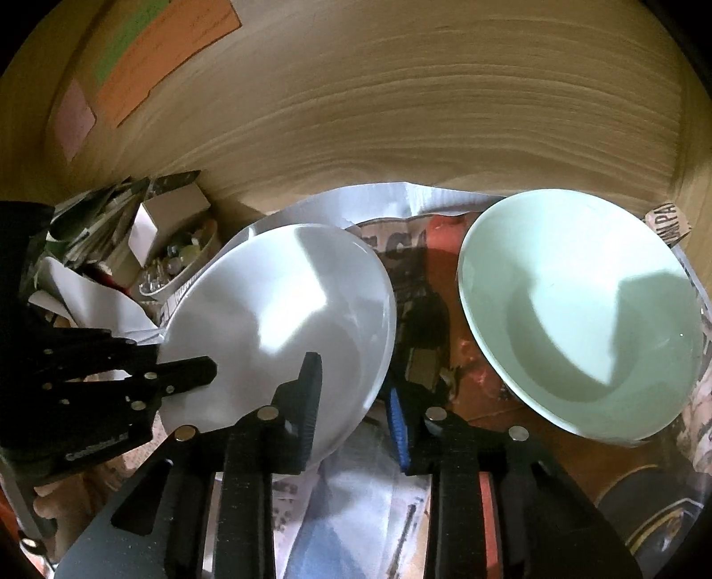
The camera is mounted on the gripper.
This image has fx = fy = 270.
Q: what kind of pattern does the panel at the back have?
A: a light brown wood grain
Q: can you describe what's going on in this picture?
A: a black gripper is reaching toward a white bowl, with a pale green bowl sitting off to the right. the bowls are on a surface covered with printed paper that looks like newspaper, and there's some clutter over on the left. behind it all is a wood-grain panel with a few coloured paper notes stuck on it.
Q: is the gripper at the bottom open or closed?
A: it's open, with a clear gap between its two black fingers.
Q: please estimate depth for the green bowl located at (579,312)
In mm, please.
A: It's about 119 millimetres away.
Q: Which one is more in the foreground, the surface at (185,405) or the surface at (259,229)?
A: The surface at (185,405), it seems.
